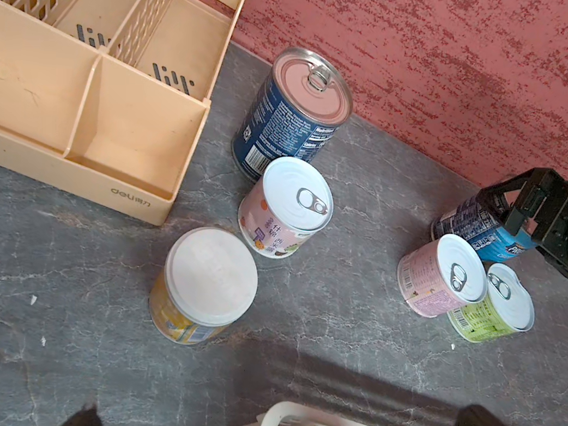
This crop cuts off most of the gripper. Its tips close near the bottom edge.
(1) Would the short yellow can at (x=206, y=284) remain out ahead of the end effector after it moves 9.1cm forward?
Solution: Yep
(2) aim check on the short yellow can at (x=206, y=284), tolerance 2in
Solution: Nope
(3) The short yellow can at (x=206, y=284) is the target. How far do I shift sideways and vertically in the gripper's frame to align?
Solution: 4.9cm left, then 6.3cm down
